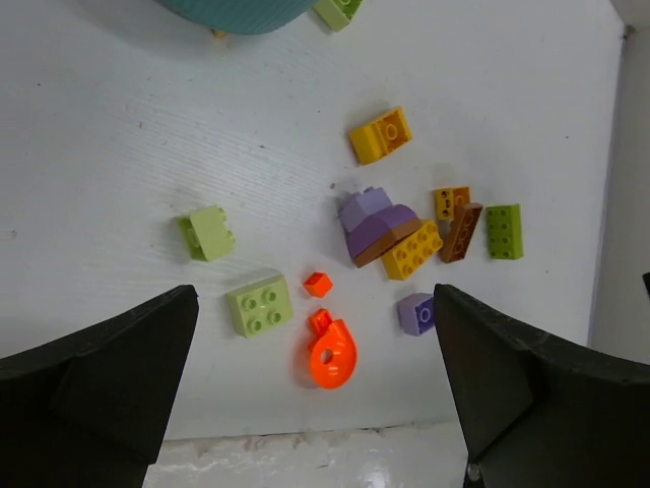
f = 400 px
Prompt: If the photo were rotated 180 degrees, which side of the small lime green brick at (210, 241) would the yellow brick at (409, 254) be on, left or right?
Response: left

Prompt: In a horizontally flipped copy of this photo, is the small lime-green plastic brick at (260, 305) to the left or right of the yellow brick at (409, 254)?
Response: right

